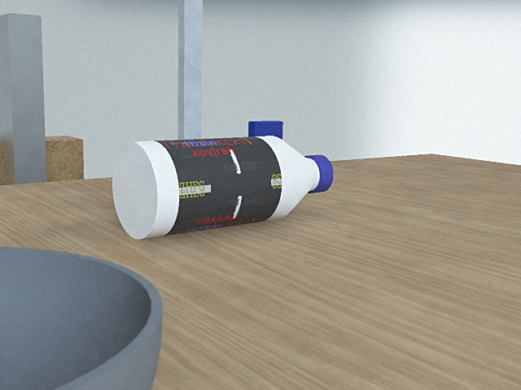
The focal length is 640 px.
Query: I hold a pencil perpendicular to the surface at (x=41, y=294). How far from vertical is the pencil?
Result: Approximately 79°.
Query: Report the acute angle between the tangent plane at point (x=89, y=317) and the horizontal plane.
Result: Approximately 74°.
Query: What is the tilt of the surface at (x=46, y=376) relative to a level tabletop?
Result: Approximately 52°.
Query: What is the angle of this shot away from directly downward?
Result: Approximately 80°.
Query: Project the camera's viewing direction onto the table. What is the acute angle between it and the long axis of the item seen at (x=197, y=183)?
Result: Approximately 52°.
